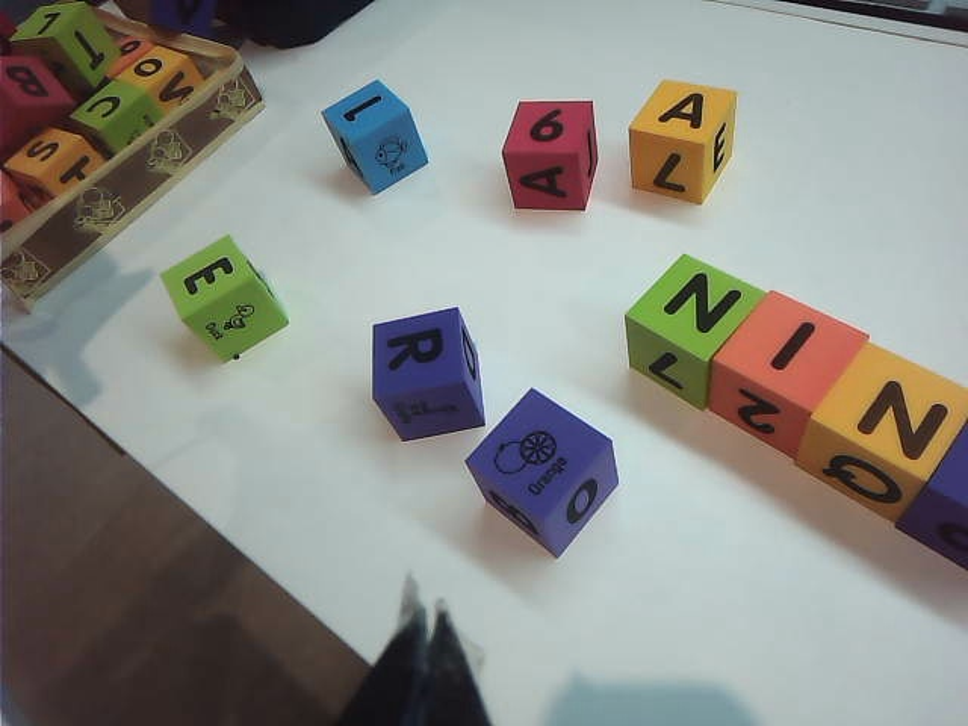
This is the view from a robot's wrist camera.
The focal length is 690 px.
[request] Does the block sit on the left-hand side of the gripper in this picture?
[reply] No
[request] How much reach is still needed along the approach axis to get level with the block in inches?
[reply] Still 14.7 inches.
